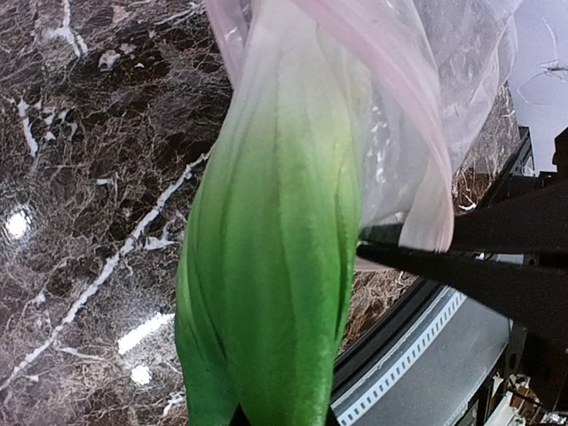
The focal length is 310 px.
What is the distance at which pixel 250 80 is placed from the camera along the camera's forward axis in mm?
75

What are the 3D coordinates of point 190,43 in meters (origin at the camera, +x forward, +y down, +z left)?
(0.187, -0.121, 0.061)

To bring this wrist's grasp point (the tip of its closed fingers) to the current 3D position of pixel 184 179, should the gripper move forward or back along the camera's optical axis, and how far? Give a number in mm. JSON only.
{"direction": "forward", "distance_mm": 107}

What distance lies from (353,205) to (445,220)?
3.1cm

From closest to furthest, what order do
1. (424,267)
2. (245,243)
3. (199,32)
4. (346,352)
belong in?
(245,243), (424,267), (199,32), (346,352)

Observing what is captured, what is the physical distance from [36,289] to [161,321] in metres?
0.094

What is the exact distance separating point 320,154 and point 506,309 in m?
0.064

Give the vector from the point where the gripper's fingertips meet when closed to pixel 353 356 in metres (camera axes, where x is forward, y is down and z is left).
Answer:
(0.206, 0.100, -0.081)

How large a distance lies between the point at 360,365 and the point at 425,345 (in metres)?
0.130

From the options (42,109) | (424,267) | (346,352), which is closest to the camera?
(424,267)

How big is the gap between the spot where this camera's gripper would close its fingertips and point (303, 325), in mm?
50

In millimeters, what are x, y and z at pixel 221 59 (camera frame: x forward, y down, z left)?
(199, -112, 40)

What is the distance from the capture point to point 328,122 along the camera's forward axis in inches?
2.80

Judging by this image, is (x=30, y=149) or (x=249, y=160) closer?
(x=249, y=160)

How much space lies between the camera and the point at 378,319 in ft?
1.014

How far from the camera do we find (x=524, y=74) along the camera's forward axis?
440mm

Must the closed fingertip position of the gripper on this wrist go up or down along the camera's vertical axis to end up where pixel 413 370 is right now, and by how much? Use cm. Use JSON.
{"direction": "down", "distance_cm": 16.8}

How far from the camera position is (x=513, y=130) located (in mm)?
450

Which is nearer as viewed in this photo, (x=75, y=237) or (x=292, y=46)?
(x=292, y=46)

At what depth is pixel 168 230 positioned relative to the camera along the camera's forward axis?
19.9cm

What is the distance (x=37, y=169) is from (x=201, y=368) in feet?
0.568

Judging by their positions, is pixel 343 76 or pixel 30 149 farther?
pixel 30 149

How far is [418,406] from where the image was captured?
399 millimetres

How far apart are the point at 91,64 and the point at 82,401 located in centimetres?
25.1

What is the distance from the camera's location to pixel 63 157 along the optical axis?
16.0 centimetres

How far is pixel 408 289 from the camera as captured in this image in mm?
327

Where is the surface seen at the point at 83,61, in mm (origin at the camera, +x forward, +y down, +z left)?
(156, -101, 127)
